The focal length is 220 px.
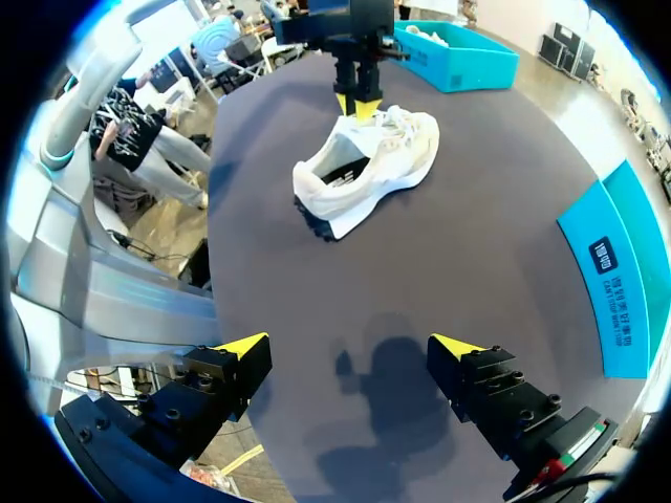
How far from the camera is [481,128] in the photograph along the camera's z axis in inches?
14.25

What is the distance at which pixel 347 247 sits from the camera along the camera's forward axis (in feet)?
1.08

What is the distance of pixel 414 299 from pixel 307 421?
9.56 inches

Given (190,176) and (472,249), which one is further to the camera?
(190,176)

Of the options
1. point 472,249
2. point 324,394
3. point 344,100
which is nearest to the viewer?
point 344,100

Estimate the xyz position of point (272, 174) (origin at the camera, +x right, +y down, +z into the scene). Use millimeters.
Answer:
(-160, -170, 409)

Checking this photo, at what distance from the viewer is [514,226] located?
0.952ft

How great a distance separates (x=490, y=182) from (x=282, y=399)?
0.50m

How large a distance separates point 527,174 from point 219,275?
0.63 meters

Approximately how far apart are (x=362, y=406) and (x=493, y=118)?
2.096 feet

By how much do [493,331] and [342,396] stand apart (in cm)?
23.2

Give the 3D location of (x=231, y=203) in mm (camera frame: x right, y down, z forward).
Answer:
(-252, -114, 408)

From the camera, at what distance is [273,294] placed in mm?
328

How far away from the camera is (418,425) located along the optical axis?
231 millimetres

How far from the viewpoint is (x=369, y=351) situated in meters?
0.28

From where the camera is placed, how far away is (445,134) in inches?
14.54

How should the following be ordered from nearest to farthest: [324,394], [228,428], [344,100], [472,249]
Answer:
[344,100], [324,394], [472,249], [228,428]

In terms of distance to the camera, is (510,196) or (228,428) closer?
(510,196)

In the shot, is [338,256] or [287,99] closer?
[338,256]

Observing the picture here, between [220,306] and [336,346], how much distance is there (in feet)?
0.72

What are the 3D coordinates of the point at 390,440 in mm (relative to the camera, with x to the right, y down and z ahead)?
(57, 260, 230)

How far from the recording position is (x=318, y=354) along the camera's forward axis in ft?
0.95

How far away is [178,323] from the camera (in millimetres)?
498
